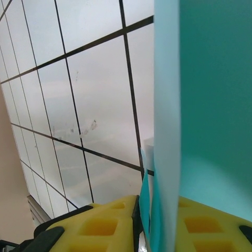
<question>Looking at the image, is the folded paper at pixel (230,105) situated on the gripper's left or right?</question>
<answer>right</answer>
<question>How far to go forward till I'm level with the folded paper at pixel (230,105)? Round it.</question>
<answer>about 0.02 m</answer>
